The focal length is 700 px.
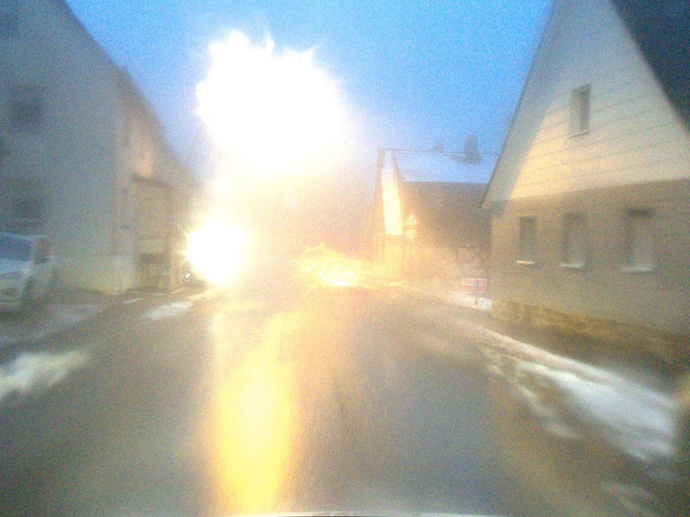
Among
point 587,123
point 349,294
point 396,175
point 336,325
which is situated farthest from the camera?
point 396,175

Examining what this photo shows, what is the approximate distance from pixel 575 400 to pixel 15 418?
18.8 ft

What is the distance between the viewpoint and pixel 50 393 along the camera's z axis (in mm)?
7351

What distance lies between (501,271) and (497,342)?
3.77 m

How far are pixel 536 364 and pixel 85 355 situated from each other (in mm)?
6497

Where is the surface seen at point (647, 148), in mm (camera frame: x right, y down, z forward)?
(4906, -1704, 11400)

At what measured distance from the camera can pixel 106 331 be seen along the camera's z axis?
12996 mm

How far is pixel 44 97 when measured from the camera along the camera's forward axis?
21.2m

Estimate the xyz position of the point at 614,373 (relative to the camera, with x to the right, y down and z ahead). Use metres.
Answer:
(3.55, 1.45, 9.26)

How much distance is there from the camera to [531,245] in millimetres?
15524

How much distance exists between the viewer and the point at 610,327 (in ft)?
40.5

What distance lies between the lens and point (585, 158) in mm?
13133

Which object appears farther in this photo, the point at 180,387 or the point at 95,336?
the point at 95,336

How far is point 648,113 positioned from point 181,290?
64.4 ft

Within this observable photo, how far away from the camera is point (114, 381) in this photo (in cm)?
807

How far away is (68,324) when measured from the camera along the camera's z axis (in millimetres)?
14002

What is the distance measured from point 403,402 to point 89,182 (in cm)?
1663

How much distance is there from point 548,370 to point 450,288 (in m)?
17.5

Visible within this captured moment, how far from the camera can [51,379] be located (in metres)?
8.13

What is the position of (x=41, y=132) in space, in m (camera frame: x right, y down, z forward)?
(-9.19, -3.64, 20.91)

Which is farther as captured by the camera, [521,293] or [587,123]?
[521,293]

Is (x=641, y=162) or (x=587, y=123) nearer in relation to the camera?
(x=641, y=162)

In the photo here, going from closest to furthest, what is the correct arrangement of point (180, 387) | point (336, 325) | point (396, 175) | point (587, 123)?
point (180, 387), point (587, 123), point (336, 325), point (396, 175)
